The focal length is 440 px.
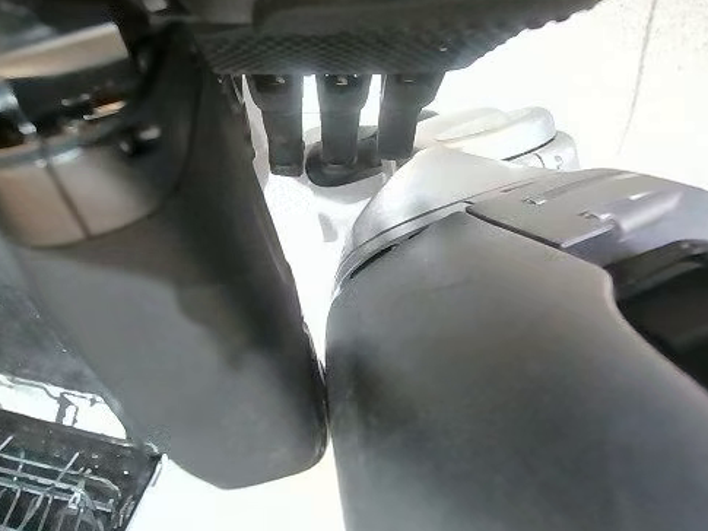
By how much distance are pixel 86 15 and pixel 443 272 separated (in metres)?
0.066

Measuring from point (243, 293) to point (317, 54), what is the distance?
1.51 inches

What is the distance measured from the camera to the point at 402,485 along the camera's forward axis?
6.0 centimetres

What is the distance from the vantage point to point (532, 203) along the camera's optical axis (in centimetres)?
9.9

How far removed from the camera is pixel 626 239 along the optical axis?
0.083m

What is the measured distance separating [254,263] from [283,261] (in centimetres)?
1.1

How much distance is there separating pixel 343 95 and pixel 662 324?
89 mm

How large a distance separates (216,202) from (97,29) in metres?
0.023

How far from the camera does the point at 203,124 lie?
52mm

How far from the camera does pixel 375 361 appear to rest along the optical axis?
0.244 feet

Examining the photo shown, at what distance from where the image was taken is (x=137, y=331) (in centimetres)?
6.1

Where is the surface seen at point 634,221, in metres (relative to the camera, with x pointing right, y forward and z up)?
(0.051, 0.087, 0.008)

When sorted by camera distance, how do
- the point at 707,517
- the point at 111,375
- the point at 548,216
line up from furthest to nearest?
1. the point at 548,216
2. the point at 111,375
3. the point at 707,517

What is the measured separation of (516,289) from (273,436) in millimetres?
51

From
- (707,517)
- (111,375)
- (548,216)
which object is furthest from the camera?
(548,216)

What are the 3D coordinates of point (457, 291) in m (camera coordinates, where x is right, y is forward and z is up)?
(0.018, 0.078, -0.004)

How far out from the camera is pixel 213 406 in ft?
0.240

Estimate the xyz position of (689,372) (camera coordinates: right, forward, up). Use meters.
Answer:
(0.041, 0.059, -0.013)

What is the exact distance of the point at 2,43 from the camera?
0.043 metres

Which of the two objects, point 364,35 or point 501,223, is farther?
point 501,223

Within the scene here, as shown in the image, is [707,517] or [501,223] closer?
[707,517]

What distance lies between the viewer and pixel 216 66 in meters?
0.066
